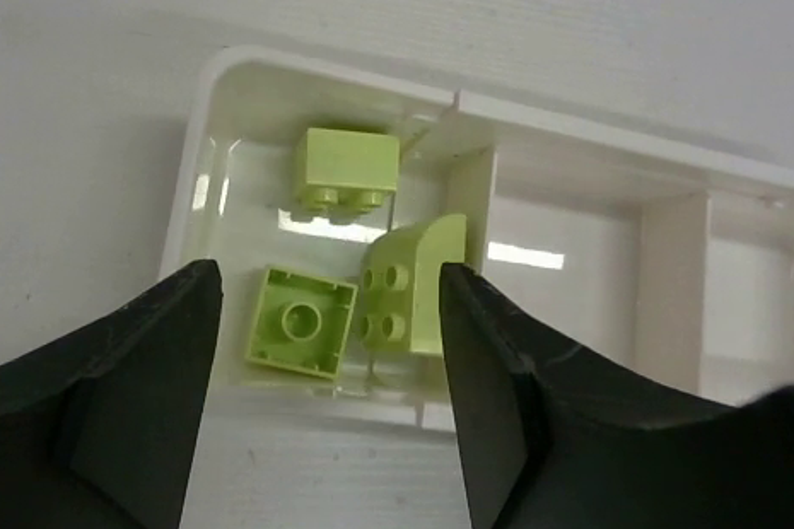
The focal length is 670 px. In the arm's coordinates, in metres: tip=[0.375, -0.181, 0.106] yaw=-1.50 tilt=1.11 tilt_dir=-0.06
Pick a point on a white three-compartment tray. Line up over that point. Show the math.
White three-compartment tray: at (726, 275)
Going straight down, the gripper lands at: (290, 298)
Error right in the picture ≈ 0.190 m
Error up in the picture ≈ 0.012 m
Picture right, in the arm's axes = (cos(yaw), sin(yaw)) = (cos(-1.50), sin(-1.50)) = (0.071, -0.997)
Picture up, in the arm's axes = (-sin(yaw), cos(yaw)) = (0.997, 0.071)
Move = error right × picture right + error up × picture up = 0.190 × (0.071, -0.997) + 0.012 × (0.997, 0.071) = (0.025, -0.189) m
Goal = tip + move = (0.375, -0.181) + (0.025, -0.189) = (0.400, -0.370) m
Length of the move = √(0.025² + (-0.189)²) = 0.191 m
Already lined up (within 0.02 m)? 0.191 ≥ 0.02, so no
